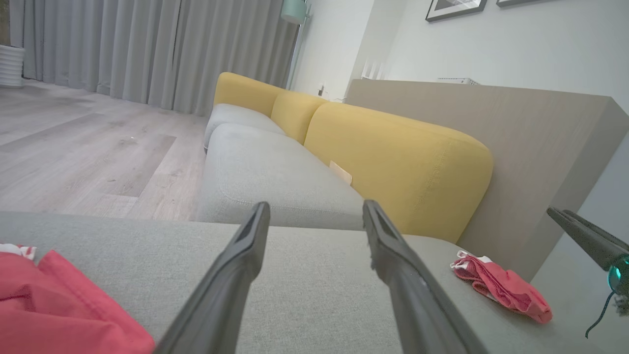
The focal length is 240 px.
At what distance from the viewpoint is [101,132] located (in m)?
1.687

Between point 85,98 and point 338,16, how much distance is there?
9.055 ft

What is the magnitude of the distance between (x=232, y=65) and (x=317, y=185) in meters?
3.203

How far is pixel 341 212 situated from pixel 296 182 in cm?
17.7

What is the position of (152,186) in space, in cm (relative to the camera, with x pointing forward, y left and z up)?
(120.1, 82.4, 0.9)

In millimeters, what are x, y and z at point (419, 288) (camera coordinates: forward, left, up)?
(64, -28, -27)

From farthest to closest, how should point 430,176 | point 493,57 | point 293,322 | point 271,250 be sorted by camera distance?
point 493,57 → point 430,176 → point 271,250 → point 293,322

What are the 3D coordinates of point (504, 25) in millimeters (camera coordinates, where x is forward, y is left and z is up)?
(1125, -934, 799)

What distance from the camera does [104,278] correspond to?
0.252 meters

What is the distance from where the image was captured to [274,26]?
3.280 metres

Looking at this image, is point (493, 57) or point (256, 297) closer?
point (256, 297)

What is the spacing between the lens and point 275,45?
338.1 centimetres

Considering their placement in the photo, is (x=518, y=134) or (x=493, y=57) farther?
(x=493, y=57)

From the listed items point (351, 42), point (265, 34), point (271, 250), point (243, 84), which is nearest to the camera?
point (271, 250)

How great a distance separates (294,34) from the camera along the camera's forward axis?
3.401 metres

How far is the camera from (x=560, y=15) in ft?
2.989

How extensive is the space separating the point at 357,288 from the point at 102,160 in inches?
63.12

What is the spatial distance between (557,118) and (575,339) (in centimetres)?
63.1

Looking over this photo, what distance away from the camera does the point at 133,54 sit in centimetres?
281.0

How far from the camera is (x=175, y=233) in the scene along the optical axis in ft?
1.200

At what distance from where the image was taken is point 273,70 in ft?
11.482

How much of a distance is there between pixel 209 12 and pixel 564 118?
368.0 cm
